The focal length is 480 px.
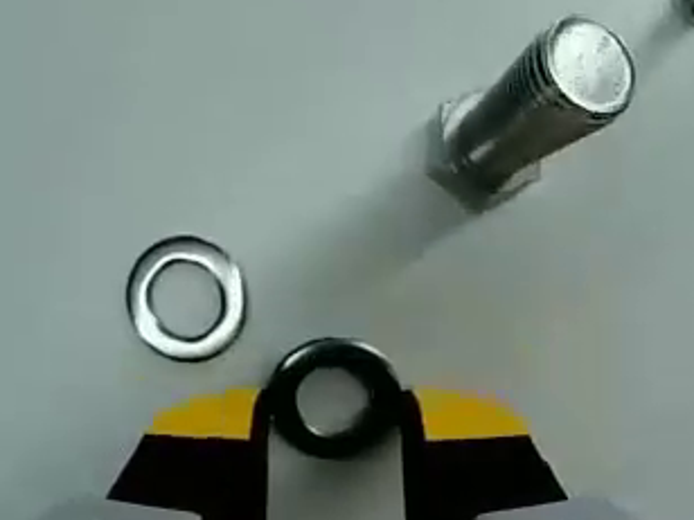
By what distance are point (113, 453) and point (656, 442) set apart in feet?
0.593

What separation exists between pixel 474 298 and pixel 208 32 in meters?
0.113

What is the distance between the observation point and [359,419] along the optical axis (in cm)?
13.3

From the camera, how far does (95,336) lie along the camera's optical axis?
131mm

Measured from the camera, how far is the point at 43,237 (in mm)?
131

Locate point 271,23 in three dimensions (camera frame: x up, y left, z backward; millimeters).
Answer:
(71, 23, -131)

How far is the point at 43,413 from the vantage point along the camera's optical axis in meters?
0.131

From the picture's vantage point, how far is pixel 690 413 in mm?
134

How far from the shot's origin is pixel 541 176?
5.22 inches

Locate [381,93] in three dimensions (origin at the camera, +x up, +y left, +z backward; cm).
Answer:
(4.8, -1.0, -13.2)

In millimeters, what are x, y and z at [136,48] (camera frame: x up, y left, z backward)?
(66, 67, -130)

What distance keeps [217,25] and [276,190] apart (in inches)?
2.20

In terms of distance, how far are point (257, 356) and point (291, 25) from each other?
98mm

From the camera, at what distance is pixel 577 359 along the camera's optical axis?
13.3 cm

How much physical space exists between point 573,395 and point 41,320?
168 mm

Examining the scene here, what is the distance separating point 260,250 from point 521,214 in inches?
2.98

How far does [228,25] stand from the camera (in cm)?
13.1

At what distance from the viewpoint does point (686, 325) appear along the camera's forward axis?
0.440 feet
